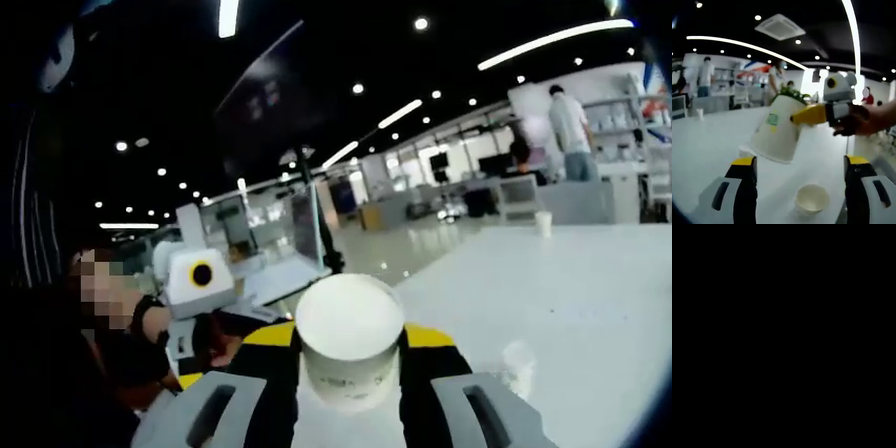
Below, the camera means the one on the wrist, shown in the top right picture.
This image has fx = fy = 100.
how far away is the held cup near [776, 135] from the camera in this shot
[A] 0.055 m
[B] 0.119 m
[B]
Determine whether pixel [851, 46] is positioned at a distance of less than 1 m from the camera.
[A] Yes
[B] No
[B]
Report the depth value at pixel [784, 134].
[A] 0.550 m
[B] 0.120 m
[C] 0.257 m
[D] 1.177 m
[B]
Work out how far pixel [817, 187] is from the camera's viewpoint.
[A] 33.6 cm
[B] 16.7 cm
[B]
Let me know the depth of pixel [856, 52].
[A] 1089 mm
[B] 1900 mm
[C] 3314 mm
[B]
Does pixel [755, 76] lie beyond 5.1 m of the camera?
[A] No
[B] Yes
[A]
